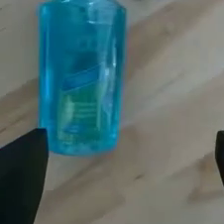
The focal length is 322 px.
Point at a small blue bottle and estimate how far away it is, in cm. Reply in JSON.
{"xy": [79, 53], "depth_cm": 12.6}
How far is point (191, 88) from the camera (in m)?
0.171
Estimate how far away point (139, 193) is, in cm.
18.5
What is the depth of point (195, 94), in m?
0.172
